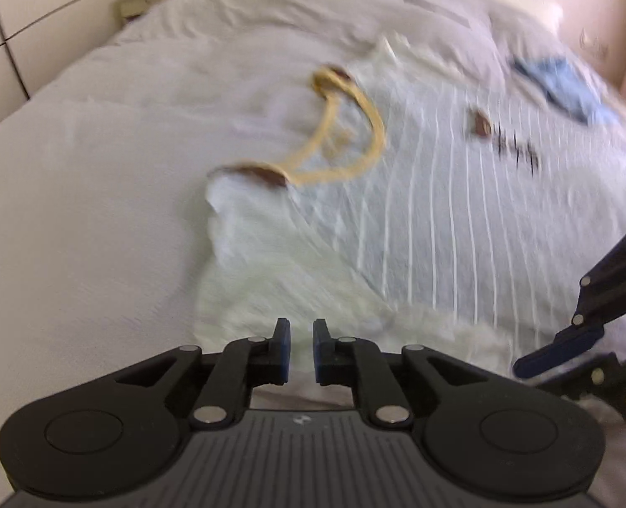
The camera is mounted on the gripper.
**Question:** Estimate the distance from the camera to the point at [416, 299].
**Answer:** 20.7 cm

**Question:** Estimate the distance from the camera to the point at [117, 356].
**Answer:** 17.0 cm

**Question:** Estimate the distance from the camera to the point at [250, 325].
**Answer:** 18.4 cm

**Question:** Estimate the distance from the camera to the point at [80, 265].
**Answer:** 20.6 cm

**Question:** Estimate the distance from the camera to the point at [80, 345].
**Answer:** 17.0 cm

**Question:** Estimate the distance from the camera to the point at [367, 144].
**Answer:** 30.4 cm

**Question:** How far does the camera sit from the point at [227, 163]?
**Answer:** 27.6 cm

